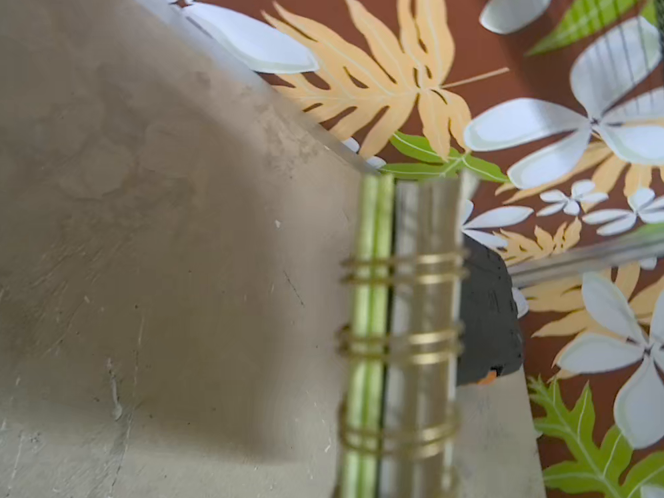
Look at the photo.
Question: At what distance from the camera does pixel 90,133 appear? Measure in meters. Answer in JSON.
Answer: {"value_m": 0.239}

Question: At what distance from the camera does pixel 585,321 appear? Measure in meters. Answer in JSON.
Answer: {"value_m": 0.759}

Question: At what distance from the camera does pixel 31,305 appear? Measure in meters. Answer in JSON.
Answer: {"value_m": 0.205}

